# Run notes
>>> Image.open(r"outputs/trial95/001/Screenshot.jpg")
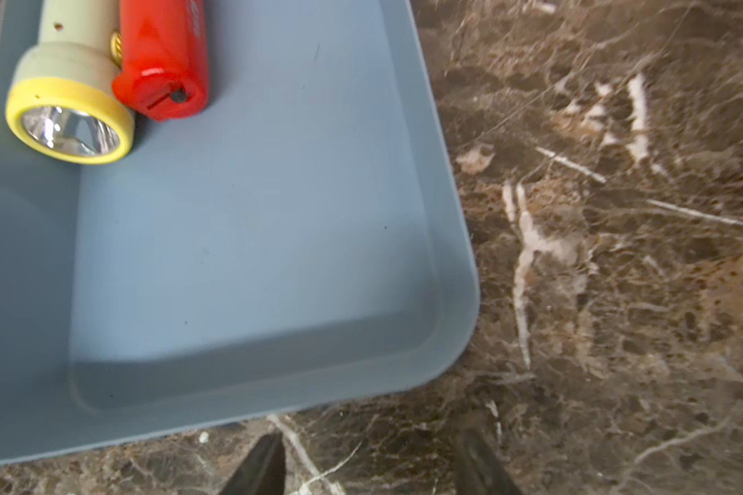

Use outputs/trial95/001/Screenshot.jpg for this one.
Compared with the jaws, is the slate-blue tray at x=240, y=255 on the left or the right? left
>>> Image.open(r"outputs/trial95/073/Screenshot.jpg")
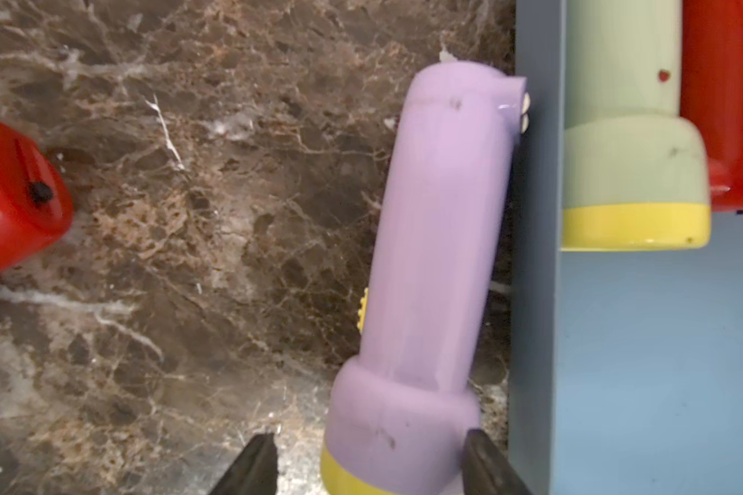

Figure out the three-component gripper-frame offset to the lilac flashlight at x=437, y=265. right 19 millimetres, up 36 millimetres and forward 27 millimetres
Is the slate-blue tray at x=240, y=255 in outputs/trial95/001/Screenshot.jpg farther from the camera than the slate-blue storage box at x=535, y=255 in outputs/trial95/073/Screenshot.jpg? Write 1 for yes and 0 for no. 1
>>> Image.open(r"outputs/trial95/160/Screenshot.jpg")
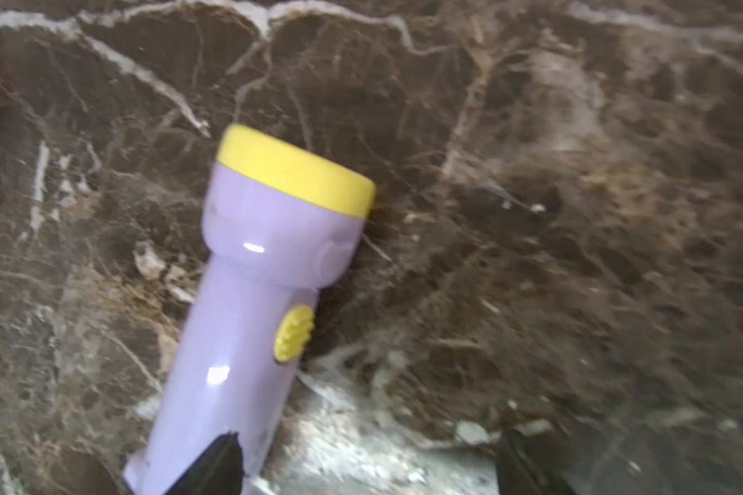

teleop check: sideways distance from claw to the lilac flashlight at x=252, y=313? left 32 millimetres
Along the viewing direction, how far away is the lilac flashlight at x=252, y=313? 102 millimetres
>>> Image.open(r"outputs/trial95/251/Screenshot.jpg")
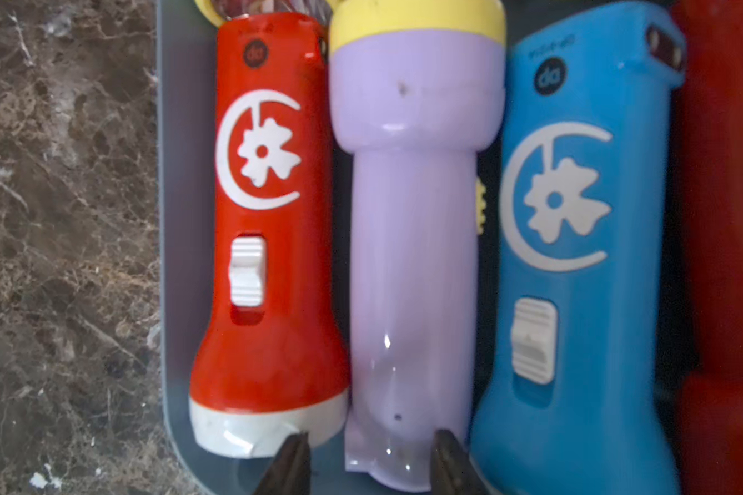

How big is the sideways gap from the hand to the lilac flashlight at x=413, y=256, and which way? right 11 millimetres
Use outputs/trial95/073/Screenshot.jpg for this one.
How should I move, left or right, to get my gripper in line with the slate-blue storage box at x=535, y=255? right
